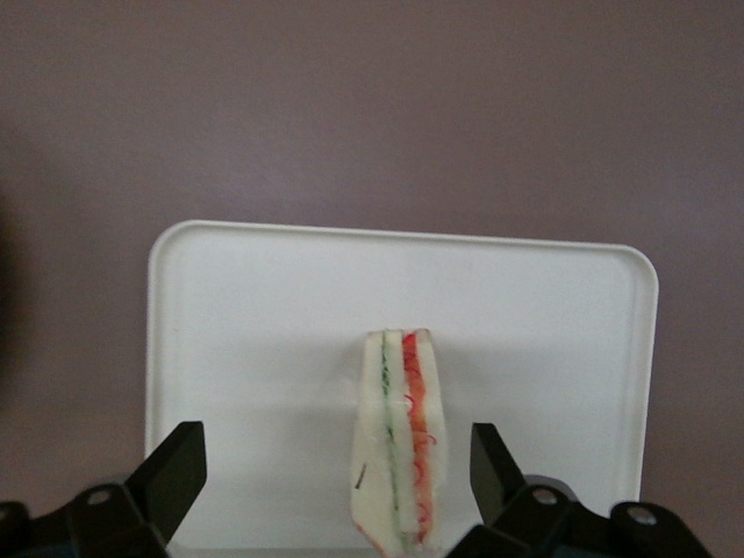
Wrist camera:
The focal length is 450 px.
The sandwich is how far from the camera?

24.3 cm

Move the end effector until it points at the sandwich — how far in each direction, sideways and vertical?

2.6 cm to the right, 5.1 cm down

